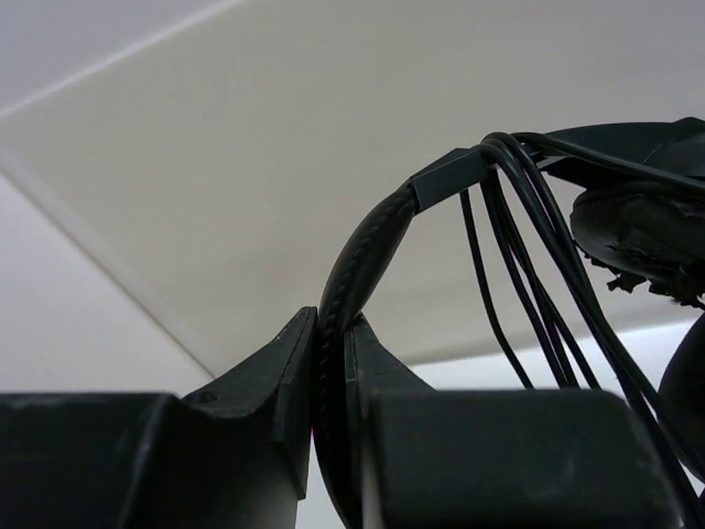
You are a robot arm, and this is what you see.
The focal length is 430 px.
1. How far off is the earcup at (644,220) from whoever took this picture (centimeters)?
13.9
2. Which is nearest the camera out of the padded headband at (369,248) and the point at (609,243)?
padded headband at (369,248)
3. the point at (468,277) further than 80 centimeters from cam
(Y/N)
N.
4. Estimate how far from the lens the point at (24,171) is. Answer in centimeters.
46.5
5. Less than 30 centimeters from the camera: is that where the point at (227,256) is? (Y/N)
N.
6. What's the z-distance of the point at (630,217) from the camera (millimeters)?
141
